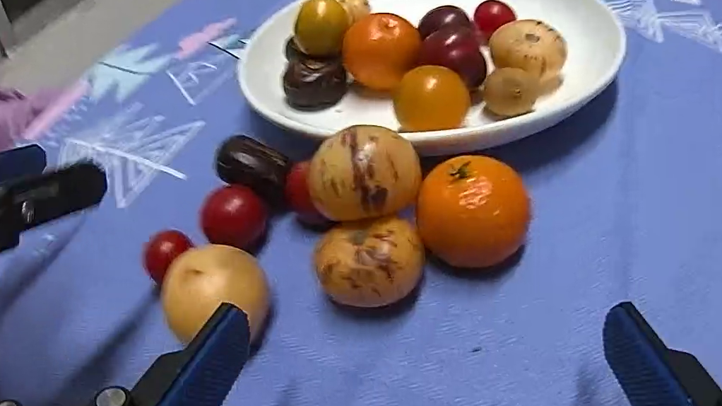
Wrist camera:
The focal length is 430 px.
What's the grasp width for the large orange mandarin? No need to be exact.
Answer: 4 cm
Camera-to-dark brown fruit range? No need to be exact.
Answer: 19 cm
What's the depth to the small red tomato? No need to be exact.
Answer: 28 cm
Nearer to camera: the wide white oval ceramic dish, or the large orange mandarin?
Answer: the large orange mandarin
